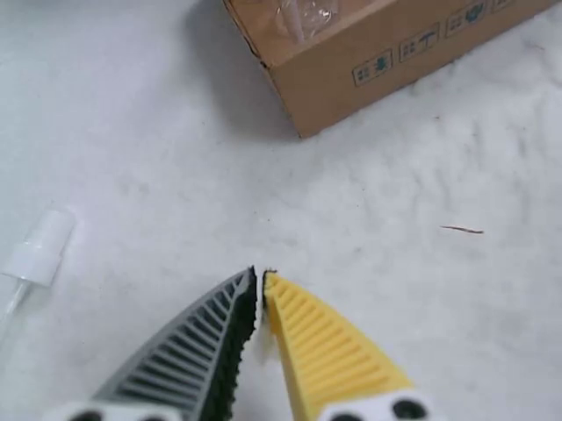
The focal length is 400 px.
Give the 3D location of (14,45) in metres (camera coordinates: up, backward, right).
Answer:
(0.132, -0.312, -0.211)

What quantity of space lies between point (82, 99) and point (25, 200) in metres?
0.073

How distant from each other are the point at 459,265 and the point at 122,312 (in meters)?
0.150

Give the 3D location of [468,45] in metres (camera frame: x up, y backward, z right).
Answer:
(0.074, -0.175, 0.082)

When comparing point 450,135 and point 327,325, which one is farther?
point 450,135

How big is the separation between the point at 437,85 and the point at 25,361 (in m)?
0.238

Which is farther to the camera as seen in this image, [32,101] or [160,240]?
[32,101]

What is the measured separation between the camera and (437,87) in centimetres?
18.0

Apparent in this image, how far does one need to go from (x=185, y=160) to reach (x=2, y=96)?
0.184 metres

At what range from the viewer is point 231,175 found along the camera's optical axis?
0.197m

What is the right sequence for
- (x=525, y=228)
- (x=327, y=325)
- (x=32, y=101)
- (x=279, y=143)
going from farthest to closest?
(x=32, y=101) > (x=279, y=143) > (x=525, y=228) > (x=327, y=325)

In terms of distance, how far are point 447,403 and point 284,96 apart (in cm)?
12.6

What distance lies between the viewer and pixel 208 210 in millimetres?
194

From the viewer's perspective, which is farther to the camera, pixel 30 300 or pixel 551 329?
pixel 30 300

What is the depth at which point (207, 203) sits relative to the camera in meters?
0.196

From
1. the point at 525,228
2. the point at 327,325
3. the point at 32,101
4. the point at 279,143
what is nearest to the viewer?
the point at 327,325

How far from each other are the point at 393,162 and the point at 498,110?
0.155 ft

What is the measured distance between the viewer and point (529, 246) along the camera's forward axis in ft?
0.473

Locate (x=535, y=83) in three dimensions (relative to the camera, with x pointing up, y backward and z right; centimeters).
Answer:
(5.4, -16.6, 10.6)

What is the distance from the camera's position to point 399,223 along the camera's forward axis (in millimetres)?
162

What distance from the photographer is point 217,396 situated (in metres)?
0.087

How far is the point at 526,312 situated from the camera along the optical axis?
0.137 metres

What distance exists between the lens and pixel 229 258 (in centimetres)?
18.1
